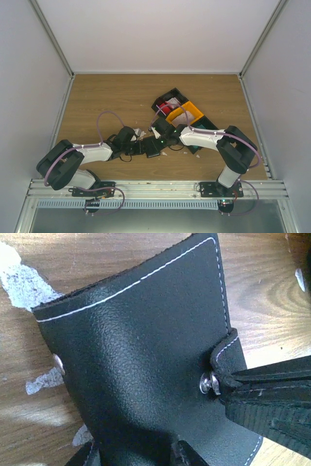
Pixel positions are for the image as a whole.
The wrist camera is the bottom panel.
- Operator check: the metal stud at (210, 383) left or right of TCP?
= right
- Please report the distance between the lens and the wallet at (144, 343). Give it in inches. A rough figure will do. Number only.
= 3
